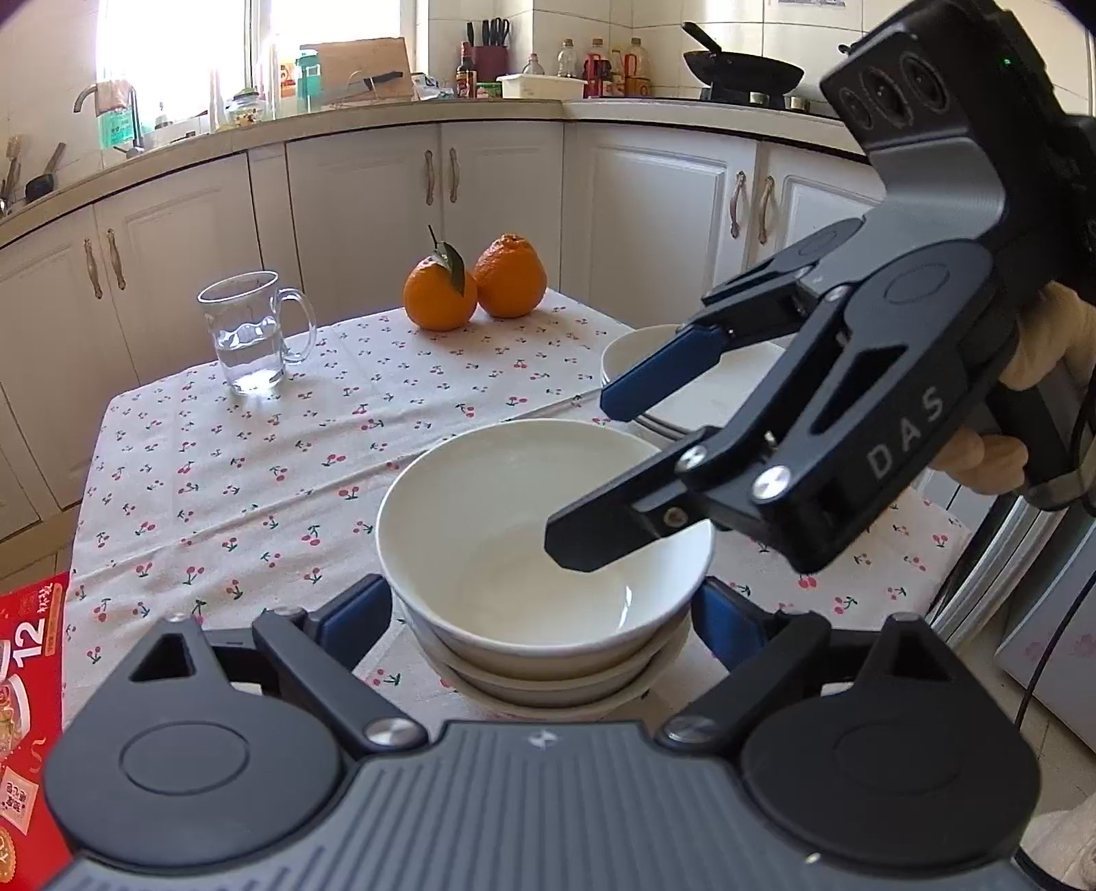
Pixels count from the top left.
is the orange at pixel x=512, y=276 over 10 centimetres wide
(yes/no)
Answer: no
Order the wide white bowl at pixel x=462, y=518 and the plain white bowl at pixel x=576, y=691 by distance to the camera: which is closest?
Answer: plain white bowl
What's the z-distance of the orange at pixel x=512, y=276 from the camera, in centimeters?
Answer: 51.8
